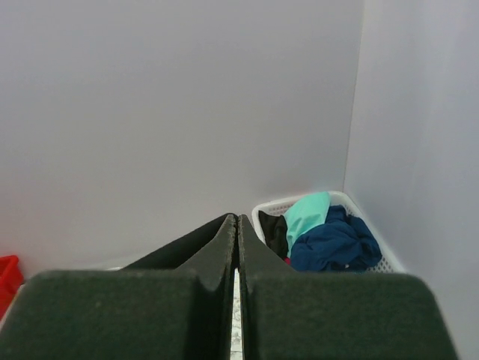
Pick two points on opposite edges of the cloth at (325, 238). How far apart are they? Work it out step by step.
Real size ~ 17.1 cm
Endpoints: (298, 238), (374, 238)
Size in the image = 374 - 298 = 76 px
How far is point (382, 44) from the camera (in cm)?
54.6
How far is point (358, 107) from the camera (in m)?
0.667
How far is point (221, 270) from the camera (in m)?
0.079
